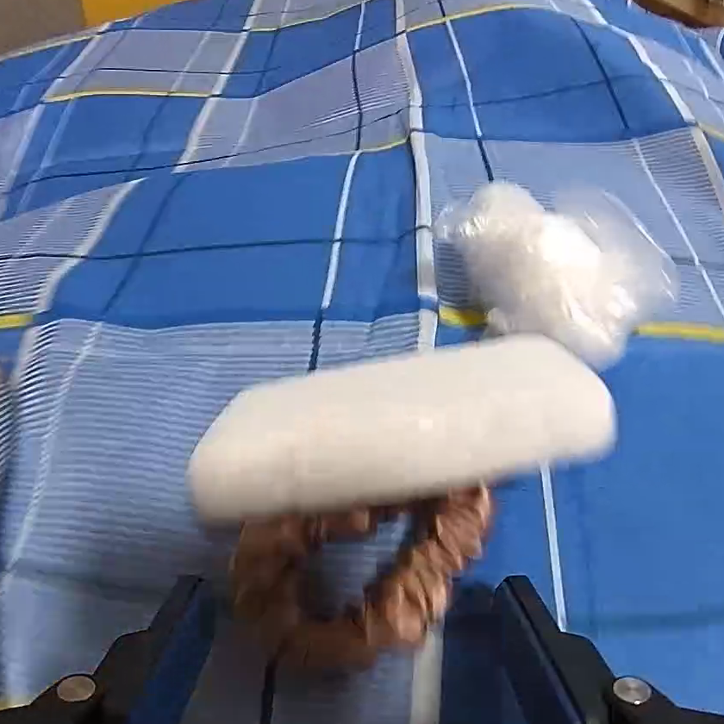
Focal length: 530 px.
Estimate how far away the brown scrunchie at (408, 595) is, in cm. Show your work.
Real size: about 5.7 cm
Edge pixels: (234, 604), (458, 571)
Apparent size = sqrt((458 - 234)^2 + (604 - 571)^2) = 226 px
Depth = focal length * real size / apparent size = 530 * 5.7 / 226 = 13.4 cm
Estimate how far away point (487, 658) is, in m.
0.125
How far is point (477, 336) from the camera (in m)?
0.181
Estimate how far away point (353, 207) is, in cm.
23.2
